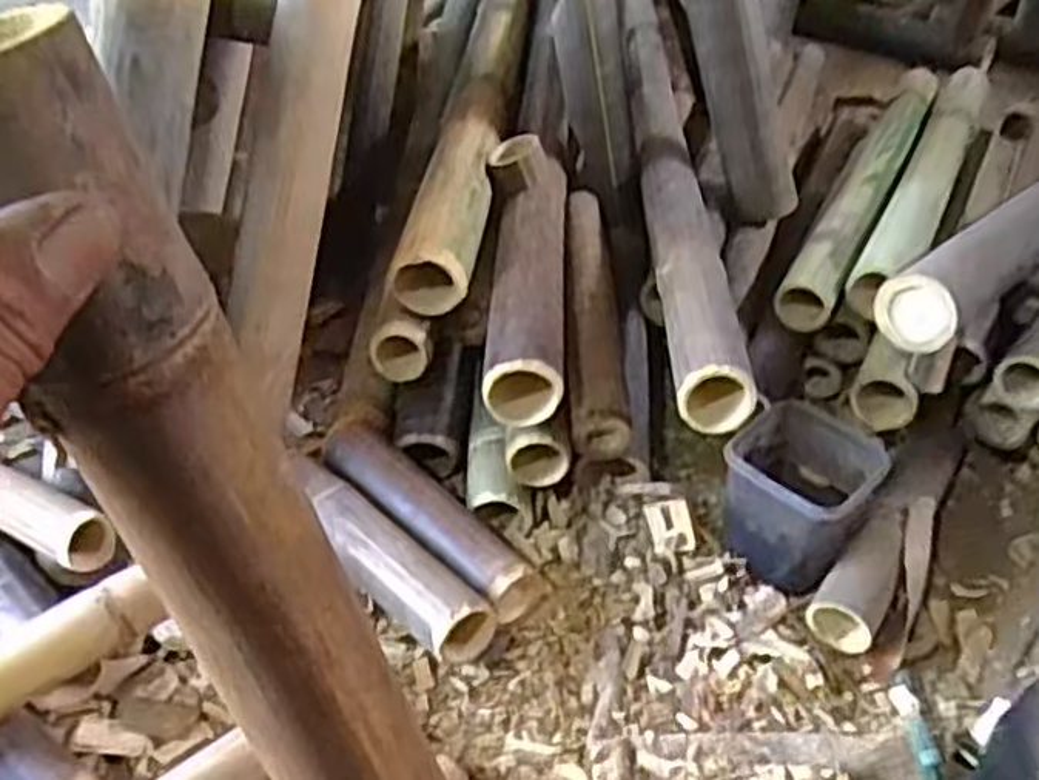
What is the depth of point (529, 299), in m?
0.979
